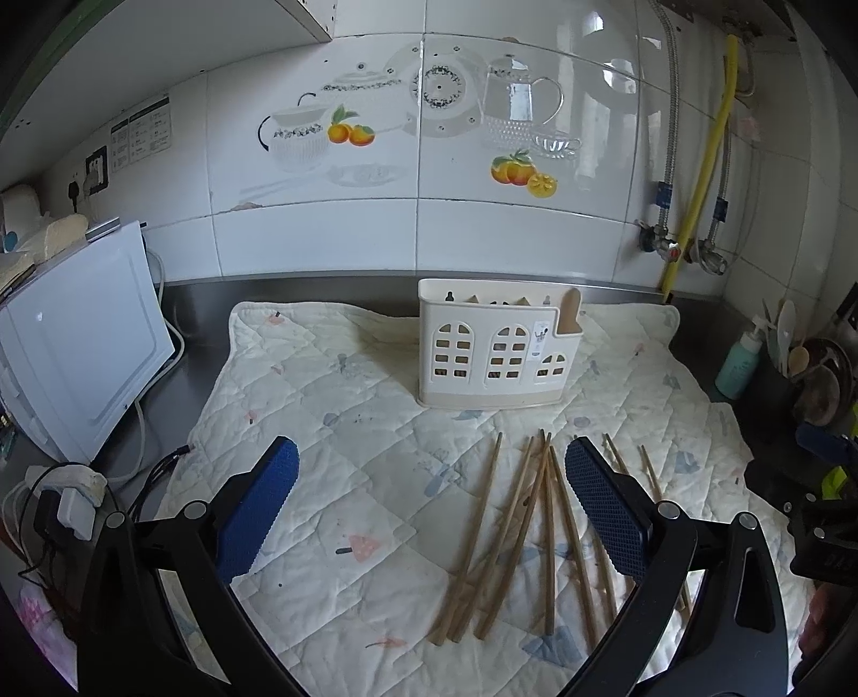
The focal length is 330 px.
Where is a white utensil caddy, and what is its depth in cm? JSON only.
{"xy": [498, 345], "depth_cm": 35.1}
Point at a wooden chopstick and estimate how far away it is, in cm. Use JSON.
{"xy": [475, 531], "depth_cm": 26.3}
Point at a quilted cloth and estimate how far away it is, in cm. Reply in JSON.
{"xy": [344, 589], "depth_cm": 20.7}
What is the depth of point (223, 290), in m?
0.459
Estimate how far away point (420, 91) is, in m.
0.339
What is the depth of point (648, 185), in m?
0.403
